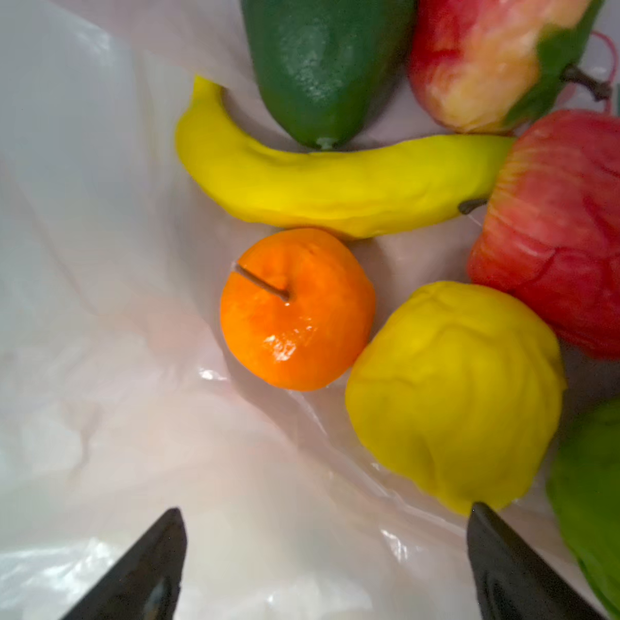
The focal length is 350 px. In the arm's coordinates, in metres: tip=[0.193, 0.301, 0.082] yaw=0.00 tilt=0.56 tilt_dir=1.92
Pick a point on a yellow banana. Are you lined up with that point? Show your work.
Yellow banana: at (397, 188)
Spot straight below the gripper: (348, 444)
Gap right in the picture ≈ 0.022 m
Gap up in the picture ≈ 0.100 m
Picture right, in the arm's axes = (cos(yaw), sin(yaw)) = (cos(0.00), sin(0.00)) = (1.000, 0.000)
Picture up, in the arm's axes = (-sin(yaw), cos(yaw)) = (0.000, 1.000)
Move = gap right × picture right + gap up × picture up = 0.022 × (1.000, 0.000) + 0.100 × (0.000, 1.000) = (0.022, 0.100) m
Goal = tip + move = (0.193, 0.301) + (0.022, 0.100) = (0.215, 0.401) m
Length of the move = √(0.022² + 0.100²) = 0.102 m
Lined up (within 0.02 m)? 0.102 ≥ 0.02, so no
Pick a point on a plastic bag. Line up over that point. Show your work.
Plastic bag: at (39, 403)
Spot straight below the gripper: (348, 444)
Gap right in the picture ≈ -0.177 m
Gap up in the picture ≈ 0.011 m
Picture right, in the arm's axes = (cos(yaw), sin(yaw)) = (cos(0.00), sin(0.00)) = (1.000, 0.000)
Picture up, in the arm's axes = (-sin(yaw), cos(yaw)) = (0.000, 1.000)
Move = gap right × picture right + gap up × picture up = -0.177 × (1.000, 0.000) + 0.011 × (0.000, 1.000) = (-0.177, 0.011) m
Goal = tip + move = (0.193, 0.301) + (-0.177, 0.011) = (0.016, 0.312) m
Length of the move = √((-0.177)² + 0.011²) = 0.177 m
Lined up before moving (within 0.02 m)? 0.177 ≥ 0.02, so no
